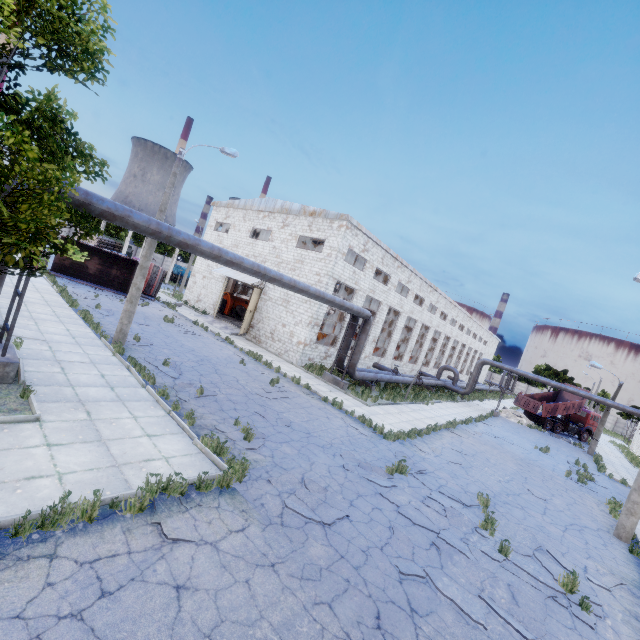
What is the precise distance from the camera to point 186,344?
18219 millimetres

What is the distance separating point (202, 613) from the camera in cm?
441

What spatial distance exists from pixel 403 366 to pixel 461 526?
28.9 meters

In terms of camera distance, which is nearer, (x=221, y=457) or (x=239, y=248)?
(x=221, y=457)

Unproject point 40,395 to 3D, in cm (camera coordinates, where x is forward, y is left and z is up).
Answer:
(819, 715, -193)

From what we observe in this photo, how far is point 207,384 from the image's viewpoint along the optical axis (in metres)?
13.1

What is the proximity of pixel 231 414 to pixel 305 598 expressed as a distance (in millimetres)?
6668

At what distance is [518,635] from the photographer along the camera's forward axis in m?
5.95

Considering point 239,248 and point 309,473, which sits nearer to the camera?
point 309,473

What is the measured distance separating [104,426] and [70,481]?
2.16 metres

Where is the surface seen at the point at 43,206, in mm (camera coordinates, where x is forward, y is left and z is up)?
(5289, 4570, 1876)

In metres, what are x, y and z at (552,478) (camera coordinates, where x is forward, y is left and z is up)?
(17.39, -12.64, -8.61)

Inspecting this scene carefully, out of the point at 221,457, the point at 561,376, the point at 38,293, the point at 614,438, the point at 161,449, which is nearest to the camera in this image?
the point at 161,449

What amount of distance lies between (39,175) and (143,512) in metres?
6.98

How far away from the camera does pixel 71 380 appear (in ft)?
31.2

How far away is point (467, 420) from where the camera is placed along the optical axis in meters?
23.5

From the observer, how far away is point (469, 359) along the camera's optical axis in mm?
58250

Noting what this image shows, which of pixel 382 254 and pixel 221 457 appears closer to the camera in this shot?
pixel 221 457

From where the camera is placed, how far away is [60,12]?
6.12 metres

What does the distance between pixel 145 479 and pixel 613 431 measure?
96608 millimetres

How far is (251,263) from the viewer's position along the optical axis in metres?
12.7

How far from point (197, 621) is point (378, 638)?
9.09ft

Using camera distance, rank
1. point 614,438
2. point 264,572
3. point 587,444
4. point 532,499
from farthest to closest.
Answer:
1. point 614,438
2. point 587,444
3. point 532,499
4. point 264,572
